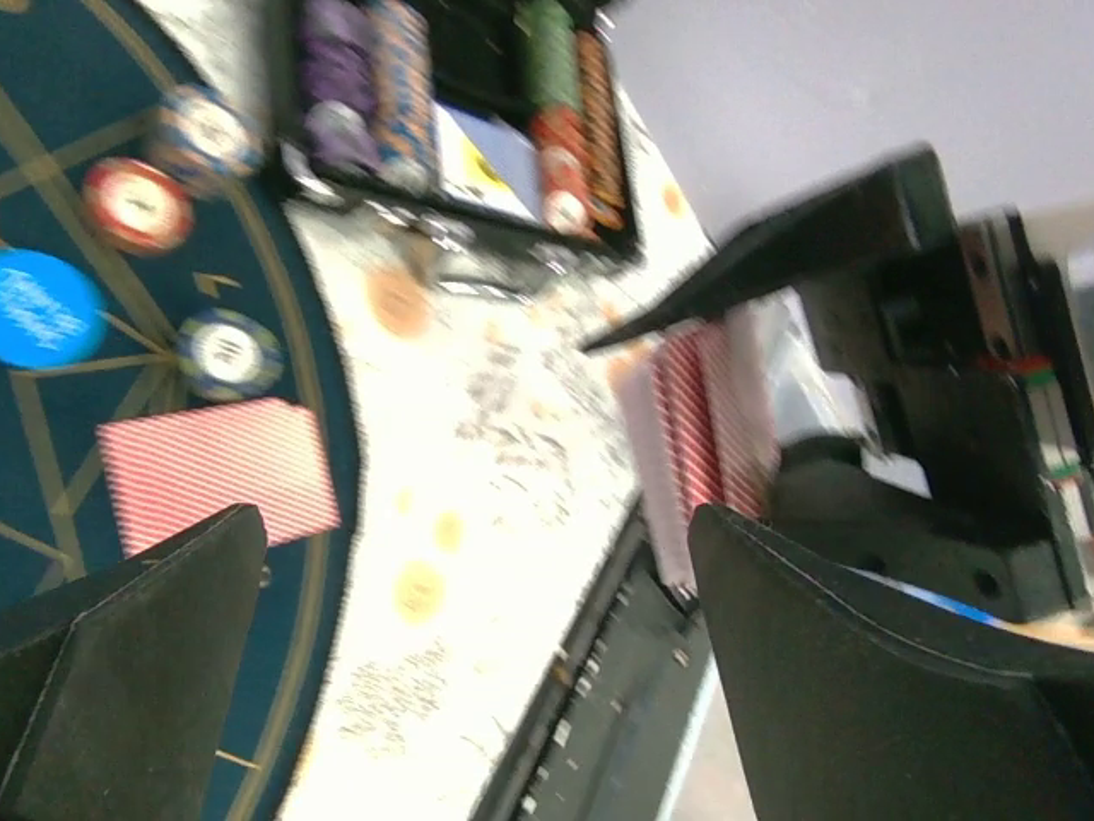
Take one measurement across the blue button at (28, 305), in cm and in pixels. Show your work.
True size ≈ 4.9 cm
Opposite edges: (28, 252), (28, 368)
Size in pixels = 368 - 252 = 116 px
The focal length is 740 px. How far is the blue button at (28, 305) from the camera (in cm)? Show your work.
Distance from the camera = focal length · true size / size in pixels = 740 · 4.9 / 116 = 31.3 cm
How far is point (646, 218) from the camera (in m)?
0.667
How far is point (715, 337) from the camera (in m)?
0.219
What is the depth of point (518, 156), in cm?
50.7
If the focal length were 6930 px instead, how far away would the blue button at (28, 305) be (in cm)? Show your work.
Distance from the camera = focal length · true size / size in pixels = 6930 · 4.9 / 116 = 292.7 cm
